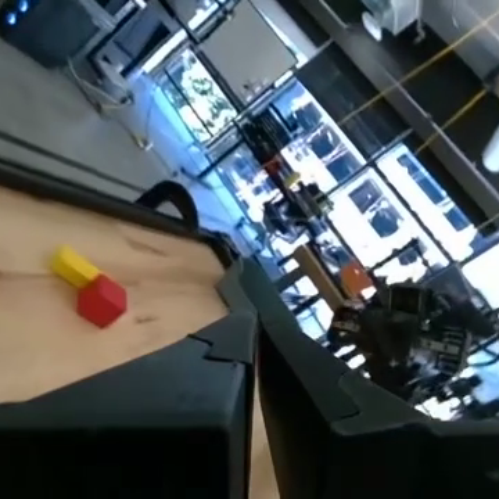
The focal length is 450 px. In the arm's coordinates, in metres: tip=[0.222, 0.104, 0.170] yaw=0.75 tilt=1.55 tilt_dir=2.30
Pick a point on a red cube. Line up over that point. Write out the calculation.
Red cube: pixel (101, 307)
Where the gripper would land: left of the image
Offset right in the image ≈ 0.031 m
Offset up in the image ≈ 0.240 m
Image right, in the arm's axes = (cos(yaw), sin(yaw)) = (cos(0.75), sin(0.75)) = (0.732, 0.682)
Image up, in the arm's axes = (-sin(yaw), cos(yaw)) = (-0.682, 0.732)
Move = offset right × image right + offset up × image up = 0.031 × (0.732, 0.682) + 0.240 × (-0.682, 0.732) = (-0.141, 0.197) m
Target = tip + move = (0.222, 0.104) + (-0.141, 0.197) = (0.081, 0.301) m
Distance to move = √((-0.141)² + 0.197²) = 0.242 m
Lined up to begin with (within 0.02 m)? 0.242 ≥ 0.02, so no
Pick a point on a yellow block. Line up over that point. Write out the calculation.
Yellow block: pixel (71, 265)
Where the gripper would land: left of the image
Offset right in the image ≈ -0.010 m (as if seen from straight overhead; perspective puts the point's pixel right of the landing spot)
Offset up in the image ≈ 0.261 m
Image right, in the arm's axes = (cos(yaw), sin(yaw)) = (cos(0.75), sin(0.75)) = (0.732, 0.682)
Image up, in the arm's axes = (-sin(yaw), cos(yaw)) = (-0.682, 0.732)
Move = offset right × image right + offset up × image up = -0.010 × (0.732, 0.682) + 0.261 × (-0.682, 0.732) = (-0.185, 0.184) m
Target = tip + move = (0.222, 0.104) + (-0.185, 0.184) = (0.037, 0.288) m
Distance to move = √((-0.185)² + 0.184²) = 0.261 m
Lined up to begin with (within 0.02 m)? 0.261 ≥ 0.02, so no
